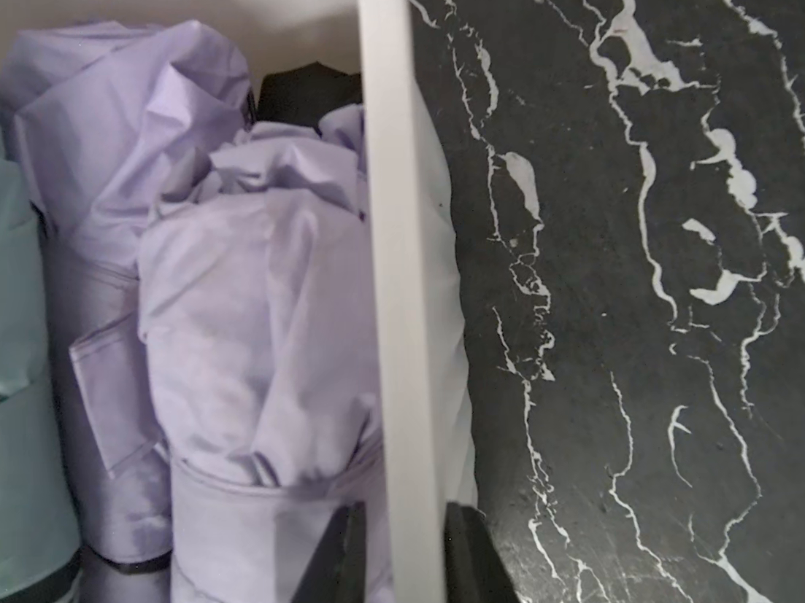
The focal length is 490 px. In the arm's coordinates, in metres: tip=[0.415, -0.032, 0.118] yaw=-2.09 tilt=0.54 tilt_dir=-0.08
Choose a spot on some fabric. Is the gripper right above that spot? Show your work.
Fabric: pixel (114, 98)
Going straight down, the gripper lands at: (474, 391)
Gap right in the picture ≈ -0.062 m
Gap up in the picture ≈ 0.081 m
Picture right, in the arm's axes = (cos(yaw), sin(yaw)) = (cos(-2.09), sin(-2.09)) = (-0.496, -0.868)
Picture up, in the arm's axes = (-sin(yaw), cos(yaw)) = (0.868, -0.496)
Move = gap right × picture right + gap up × picture up = -0.062 × (-0.496, -0.868) + 0.081 × (0.868, -0.496) = (0.101, 0.014) m
Goal = tip + move = (0.415, -0.032) + (0.101, 0.014) = (0.516, -0.018) m
Length of the move = √(0.101² + 0.014²) = 0.102 m
Lined up (within 0.02 m)? 0.102 ≥ 0.02, so no
